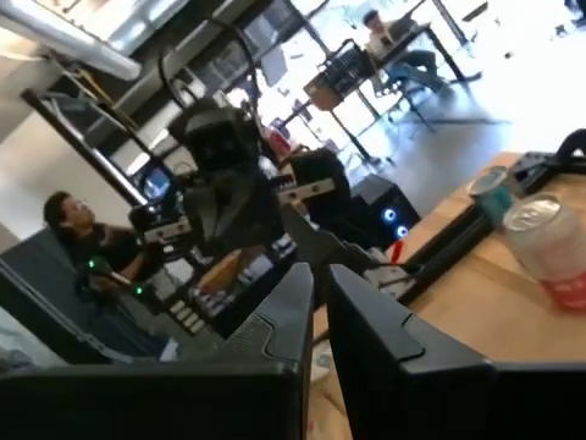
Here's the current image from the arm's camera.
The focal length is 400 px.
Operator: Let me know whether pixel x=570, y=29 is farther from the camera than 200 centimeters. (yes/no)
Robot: Yes
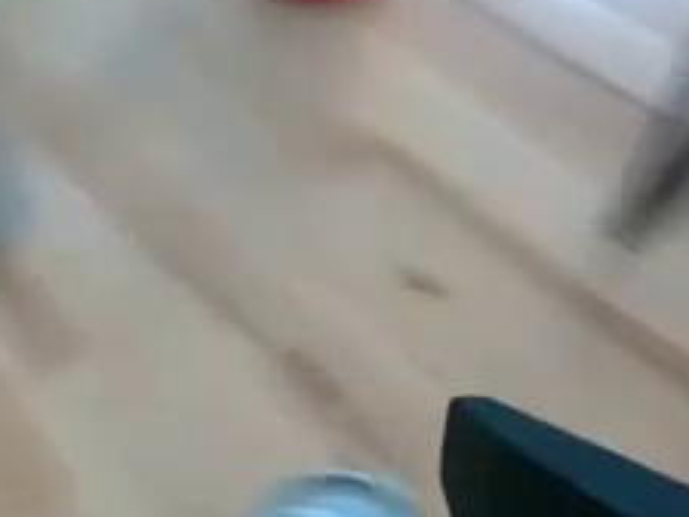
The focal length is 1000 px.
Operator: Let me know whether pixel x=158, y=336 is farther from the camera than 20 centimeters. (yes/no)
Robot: Yes
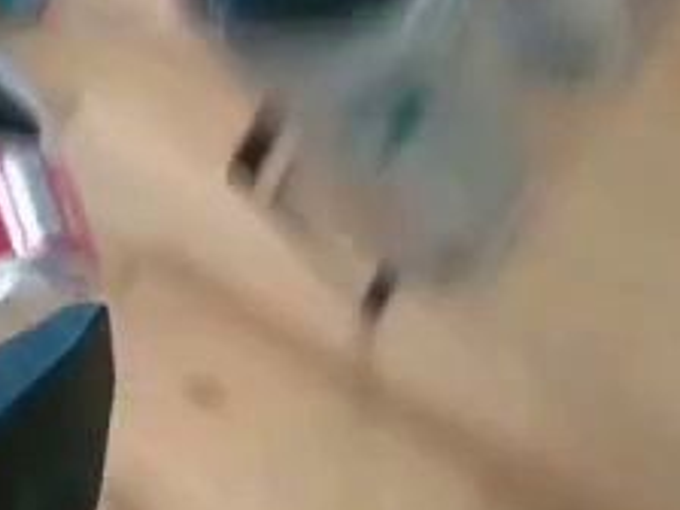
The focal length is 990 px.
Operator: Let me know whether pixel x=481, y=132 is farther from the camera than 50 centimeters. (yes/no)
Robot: No
